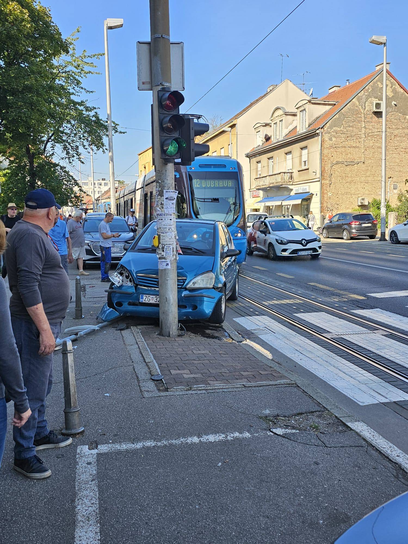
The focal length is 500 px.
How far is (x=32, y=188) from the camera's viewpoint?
26531 mm

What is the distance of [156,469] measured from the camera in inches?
132

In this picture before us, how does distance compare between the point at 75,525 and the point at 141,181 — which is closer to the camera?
the point at 75,525

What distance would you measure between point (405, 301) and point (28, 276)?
8.17 meters

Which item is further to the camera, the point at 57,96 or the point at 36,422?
the point at 57,96

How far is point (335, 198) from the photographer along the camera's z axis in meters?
38.7

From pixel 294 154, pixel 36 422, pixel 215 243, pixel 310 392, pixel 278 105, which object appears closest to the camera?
pixel 36 422

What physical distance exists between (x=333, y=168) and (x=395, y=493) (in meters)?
37.6

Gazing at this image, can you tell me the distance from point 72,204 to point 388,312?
75.4ft

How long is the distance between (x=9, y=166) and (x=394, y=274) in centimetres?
2135

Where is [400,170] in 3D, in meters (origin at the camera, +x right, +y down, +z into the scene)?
(15.67, -8.11, 39.84)

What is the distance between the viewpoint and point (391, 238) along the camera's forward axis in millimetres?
25469

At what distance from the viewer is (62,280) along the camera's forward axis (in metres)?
3.44

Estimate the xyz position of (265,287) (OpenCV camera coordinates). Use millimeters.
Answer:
(1506, 369, 12227)

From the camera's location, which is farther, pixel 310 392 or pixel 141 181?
pixel 141 181

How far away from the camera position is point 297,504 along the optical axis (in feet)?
9.77

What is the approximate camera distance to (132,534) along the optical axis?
2.69 m

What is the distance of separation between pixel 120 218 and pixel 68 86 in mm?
12764

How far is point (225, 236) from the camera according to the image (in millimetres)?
9430

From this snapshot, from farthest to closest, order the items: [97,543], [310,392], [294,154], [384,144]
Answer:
[294,154], [384,144], [310,392], [97,543]

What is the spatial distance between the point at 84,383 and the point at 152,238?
13.2ft

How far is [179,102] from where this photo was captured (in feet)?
21.4

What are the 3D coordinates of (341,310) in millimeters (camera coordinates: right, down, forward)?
(2490, 698, 9078)
